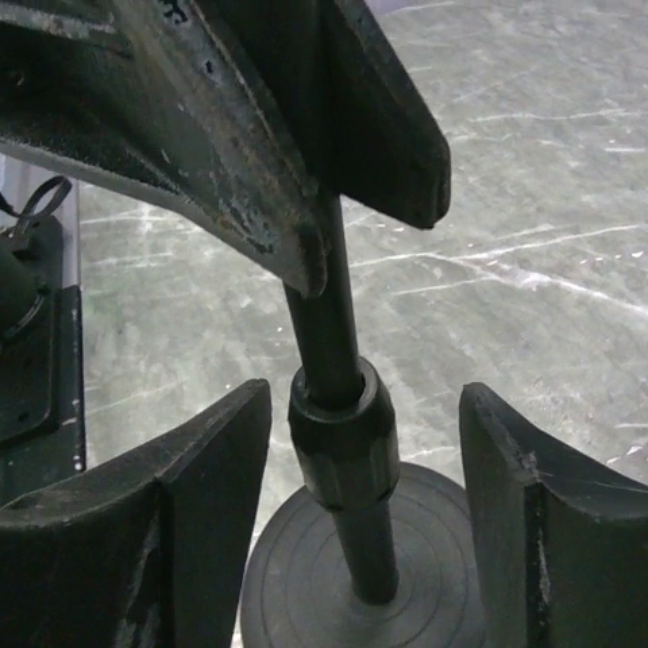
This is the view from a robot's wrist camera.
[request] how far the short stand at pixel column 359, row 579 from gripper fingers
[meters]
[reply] 0.091 meters, roughly.
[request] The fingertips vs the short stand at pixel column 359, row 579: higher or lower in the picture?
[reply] The fingertips are higher in the picture.
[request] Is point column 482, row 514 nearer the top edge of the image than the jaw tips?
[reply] No.
